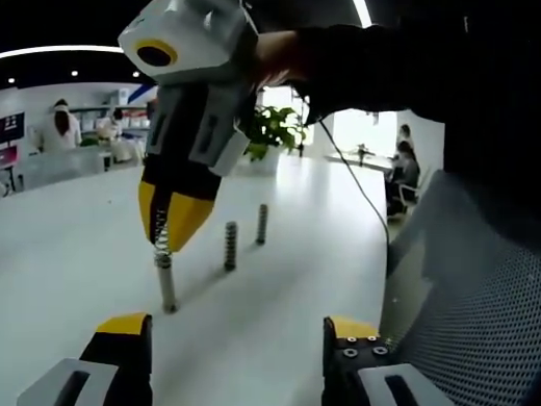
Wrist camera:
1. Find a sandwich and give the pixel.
Sandwich not found
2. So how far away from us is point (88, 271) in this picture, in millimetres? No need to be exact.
195 millimeters
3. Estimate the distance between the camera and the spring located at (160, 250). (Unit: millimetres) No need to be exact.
151 millimeters
